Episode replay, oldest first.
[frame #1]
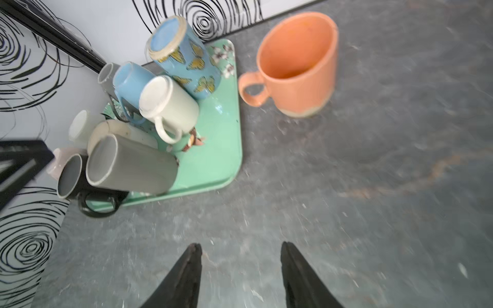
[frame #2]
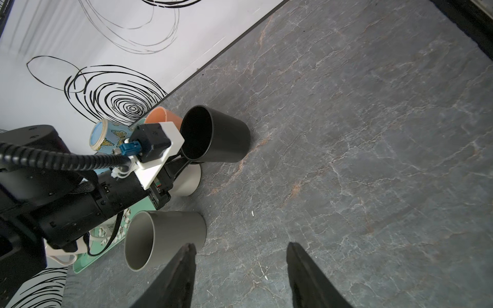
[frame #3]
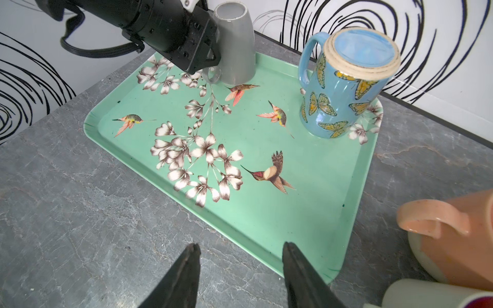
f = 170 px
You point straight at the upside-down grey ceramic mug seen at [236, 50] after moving 0.3 cm to the left and 10.0 cm up.
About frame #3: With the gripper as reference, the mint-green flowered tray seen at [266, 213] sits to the right.
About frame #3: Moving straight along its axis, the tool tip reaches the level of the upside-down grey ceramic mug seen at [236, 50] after 26.6 cm.
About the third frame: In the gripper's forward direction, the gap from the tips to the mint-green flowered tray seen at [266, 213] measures 11.3 cm.
